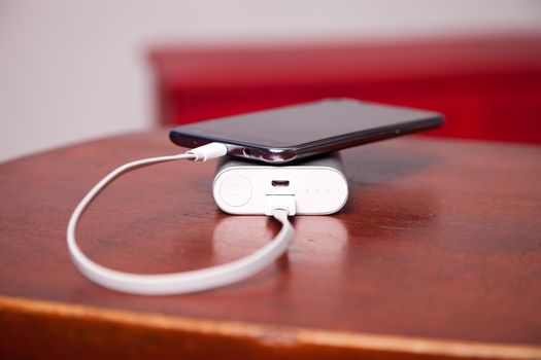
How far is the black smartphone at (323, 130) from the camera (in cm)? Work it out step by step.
Opposite edges: (169, 138), (443, 118)
True span parallel to the image plane: about 13.0 cm
Span in the image = sqrt((443 - 169)^2 + (138 - 118)^2) = 275 px
Focal length: about 1250 px
Depth = focal length * true span / span in the image = 1250 * 13.0 / 275 = 59.1 cm
